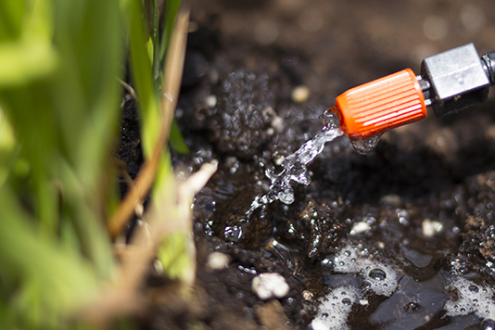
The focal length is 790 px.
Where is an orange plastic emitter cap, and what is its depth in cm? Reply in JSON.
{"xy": [381, 105], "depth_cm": 17.3}
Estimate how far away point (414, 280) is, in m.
0.19
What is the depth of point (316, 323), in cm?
18.2
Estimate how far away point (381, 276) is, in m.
0.20
